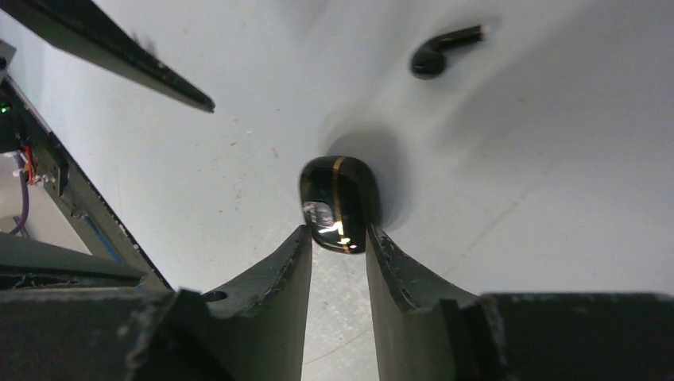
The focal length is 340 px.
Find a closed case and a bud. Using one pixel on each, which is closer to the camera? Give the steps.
Closed case: at (340, 190), depth ~ 16.5 cm
Bud: at (433, 57), depth ~ 13.2 cm
Comparison: 13.2 < 16.5
Closer to the camera: bud
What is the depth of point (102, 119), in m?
0.321
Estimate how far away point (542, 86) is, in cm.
12.7
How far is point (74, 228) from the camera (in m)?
0.454
